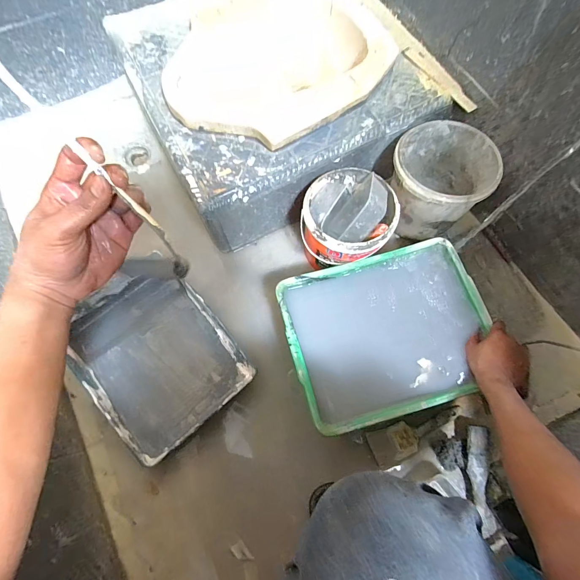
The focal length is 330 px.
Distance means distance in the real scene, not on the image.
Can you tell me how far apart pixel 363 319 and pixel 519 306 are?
0.410 m

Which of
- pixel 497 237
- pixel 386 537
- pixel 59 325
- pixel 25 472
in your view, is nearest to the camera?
pixel 386 537

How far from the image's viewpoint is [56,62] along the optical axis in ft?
2.715

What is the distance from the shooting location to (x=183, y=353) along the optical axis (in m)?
0.716

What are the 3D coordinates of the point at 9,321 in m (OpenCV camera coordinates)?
(-0.240, 0.027, 0.280)

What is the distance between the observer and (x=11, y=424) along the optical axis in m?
0.264

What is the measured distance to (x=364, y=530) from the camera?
228 millimetres

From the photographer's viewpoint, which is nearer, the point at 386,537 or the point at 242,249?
the point at 386,537

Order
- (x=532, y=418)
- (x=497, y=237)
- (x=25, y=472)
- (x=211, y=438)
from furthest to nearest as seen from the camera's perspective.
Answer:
(x=497, y=237) → (x=211, y=438) → (x=532, y=418) → (x=25, y=472)

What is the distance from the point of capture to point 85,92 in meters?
0.918

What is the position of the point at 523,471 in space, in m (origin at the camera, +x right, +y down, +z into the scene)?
(0.281, 0.219, 0.394)

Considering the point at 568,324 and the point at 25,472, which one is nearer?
the point at 25,472

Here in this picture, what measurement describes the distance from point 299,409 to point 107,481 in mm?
401

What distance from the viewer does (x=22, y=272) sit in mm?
287

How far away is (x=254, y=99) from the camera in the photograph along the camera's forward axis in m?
0.705

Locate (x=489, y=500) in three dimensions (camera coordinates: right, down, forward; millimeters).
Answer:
(390, 411, 638)

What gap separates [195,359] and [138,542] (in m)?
0.347

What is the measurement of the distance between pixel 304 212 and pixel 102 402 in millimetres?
552

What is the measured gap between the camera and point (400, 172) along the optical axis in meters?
0.661

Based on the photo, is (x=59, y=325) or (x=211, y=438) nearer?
(x=59, y=325)

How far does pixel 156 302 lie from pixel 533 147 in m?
0.862

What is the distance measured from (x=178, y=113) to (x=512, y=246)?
0.814 meters

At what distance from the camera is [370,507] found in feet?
0.799
